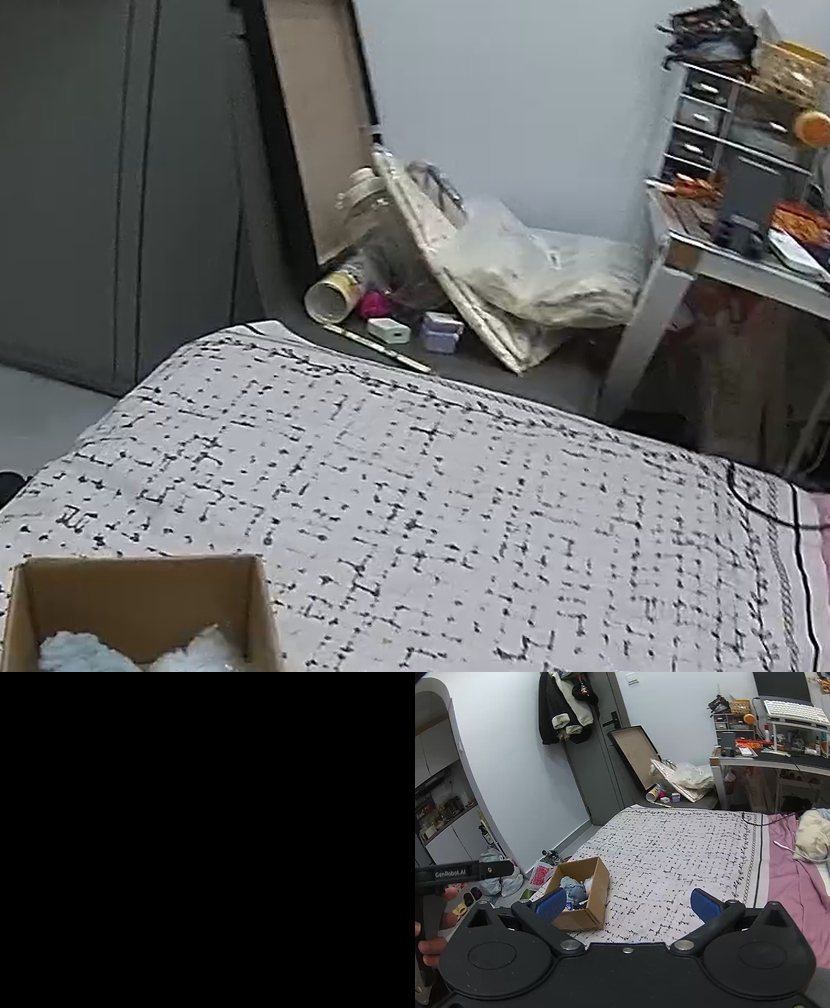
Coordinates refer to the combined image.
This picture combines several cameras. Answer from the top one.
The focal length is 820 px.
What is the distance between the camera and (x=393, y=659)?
1.782 ft

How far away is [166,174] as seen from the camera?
1494mm

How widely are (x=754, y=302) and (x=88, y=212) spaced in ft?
4.083

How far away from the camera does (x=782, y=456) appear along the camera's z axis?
3.951 ft

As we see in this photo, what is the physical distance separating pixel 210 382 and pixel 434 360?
0.322m

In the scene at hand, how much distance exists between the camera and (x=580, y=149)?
129.8cm

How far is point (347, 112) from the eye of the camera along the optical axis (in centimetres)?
128.3

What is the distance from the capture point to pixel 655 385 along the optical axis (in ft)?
3.982

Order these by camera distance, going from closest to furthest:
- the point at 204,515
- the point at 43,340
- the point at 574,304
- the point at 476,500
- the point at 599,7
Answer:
the point at 204,515
the point at 476,500
the point at 574,304
the point at 599,7
the point at 43,340

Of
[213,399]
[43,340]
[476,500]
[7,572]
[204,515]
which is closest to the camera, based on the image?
[7,572]

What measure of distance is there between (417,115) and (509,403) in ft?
2.080

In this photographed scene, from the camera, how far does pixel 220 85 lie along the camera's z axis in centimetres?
140.7

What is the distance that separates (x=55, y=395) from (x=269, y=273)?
84.6cm

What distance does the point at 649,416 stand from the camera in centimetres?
123.1

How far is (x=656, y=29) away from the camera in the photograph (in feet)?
3.899

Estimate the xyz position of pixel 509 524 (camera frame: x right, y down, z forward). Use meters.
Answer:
(0.085, 0.166, 0.716)

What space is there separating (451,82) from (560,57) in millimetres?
186

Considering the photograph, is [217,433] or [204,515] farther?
[217,433]

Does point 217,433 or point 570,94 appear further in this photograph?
point 570,94

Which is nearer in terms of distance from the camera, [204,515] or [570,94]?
[204,515]

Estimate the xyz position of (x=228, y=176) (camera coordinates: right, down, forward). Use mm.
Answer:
(-335, -302, 1468)

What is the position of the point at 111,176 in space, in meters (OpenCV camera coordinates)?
(-0.586, -0.333, 1.521)

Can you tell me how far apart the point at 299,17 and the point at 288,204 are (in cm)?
29.7
